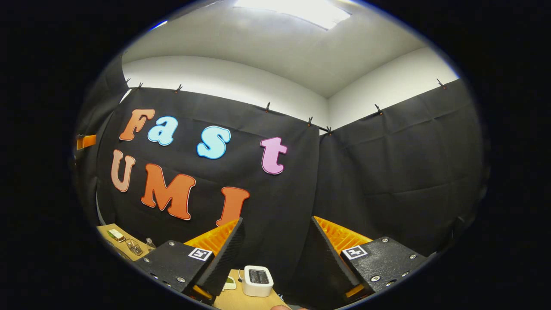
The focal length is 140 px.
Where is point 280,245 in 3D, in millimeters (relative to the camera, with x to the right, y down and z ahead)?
(28, 607, 685)

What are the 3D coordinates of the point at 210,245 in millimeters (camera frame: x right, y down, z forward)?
(-54, 80, 81)

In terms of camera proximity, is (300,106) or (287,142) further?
(300,106)

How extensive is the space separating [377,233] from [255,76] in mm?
2467

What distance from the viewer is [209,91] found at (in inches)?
60.58

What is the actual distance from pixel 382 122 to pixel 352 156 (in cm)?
29.7

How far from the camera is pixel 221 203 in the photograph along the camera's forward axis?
0.63m

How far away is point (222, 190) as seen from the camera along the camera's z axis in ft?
2.08

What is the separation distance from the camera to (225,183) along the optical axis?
2.127 feet

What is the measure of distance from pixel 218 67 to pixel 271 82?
3.088ft

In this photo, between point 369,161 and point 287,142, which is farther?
point 287,142

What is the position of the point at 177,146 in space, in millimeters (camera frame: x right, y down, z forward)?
(-538, -75, 602)

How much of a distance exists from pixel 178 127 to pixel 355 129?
1069 millimetres

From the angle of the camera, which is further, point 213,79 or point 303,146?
point 213,79

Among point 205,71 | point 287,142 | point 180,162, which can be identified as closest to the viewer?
point 180,162

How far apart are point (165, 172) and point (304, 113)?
6.703 ft

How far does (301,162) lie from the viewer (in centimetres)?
83.7

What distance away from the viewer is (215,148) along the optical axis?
26.29 inches

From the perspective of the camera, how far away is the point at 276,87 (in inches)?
75.04

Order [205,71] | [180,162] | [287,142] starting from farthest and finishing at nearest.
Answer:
[205,71] → [287,142] → [180,162]

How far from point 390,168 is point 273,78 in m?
2.18

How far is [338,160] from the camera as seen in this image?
0.79 m

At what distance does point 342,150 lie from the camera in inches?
30.80
